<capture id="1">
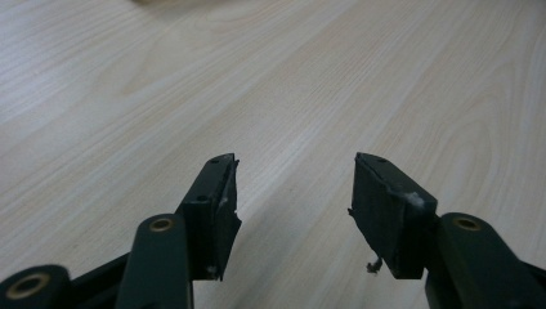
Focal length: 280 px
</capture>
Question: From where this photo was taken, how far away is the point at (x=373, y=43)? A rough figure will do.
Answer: 8 inches

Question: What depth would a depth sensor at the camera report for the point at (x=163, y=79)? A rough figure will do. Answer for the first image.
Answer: 7 inches

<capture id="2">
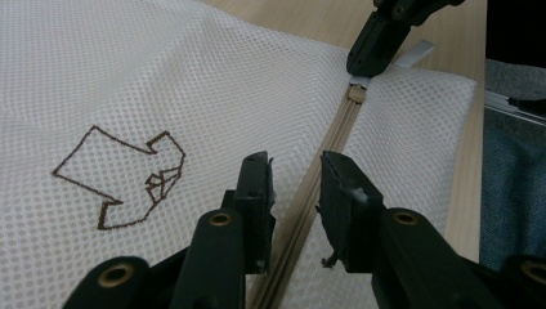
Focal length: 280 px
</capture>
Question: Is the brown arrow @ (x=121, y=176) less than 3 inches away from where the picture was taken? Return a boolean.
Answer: false

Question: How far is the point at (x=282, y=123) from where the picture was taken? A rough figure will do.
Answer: 7 inches

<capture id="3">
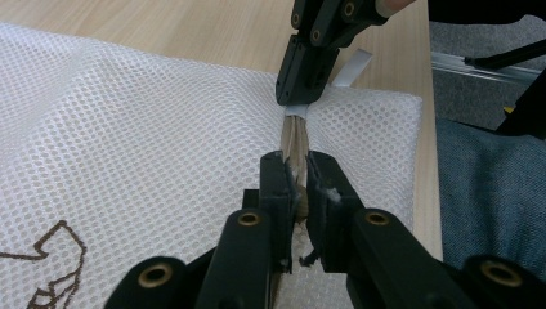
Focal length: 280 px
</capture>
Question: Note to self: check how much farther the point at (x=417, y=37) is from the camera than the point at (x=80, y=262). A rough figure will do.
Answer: 4 inches

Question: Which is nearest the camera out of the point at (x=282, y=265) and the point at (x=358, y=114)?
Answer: the point at (x=282, y=265)

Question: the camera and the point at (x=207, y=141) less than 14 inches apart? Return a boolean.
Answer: true

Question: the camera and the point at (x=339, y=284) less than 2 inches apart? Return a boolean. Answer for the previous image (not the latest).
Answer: false

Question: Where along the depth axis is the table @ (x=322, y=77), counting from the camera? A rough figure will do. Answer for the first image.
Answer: 7 inches

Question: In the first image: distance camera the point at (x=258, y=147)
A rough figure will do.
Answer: 6 inches

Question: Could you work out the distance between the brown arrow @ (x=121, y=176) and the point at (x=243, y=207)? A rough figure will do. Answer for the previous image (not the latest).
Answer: 4 inches

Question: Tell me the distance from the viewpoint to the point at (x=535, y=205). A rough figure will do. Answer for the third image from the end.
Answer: 6 inches

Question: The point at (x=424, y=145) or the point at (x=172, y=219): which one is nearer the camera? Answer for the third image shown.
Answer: the point at (x=172, y=219)

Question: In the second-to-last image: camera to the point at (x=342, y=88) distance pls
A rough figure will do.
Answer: 8 inches

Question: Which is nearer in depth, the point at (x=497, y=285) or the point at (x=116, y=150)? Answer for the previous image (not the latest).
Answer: the point at (x=497, y=285)

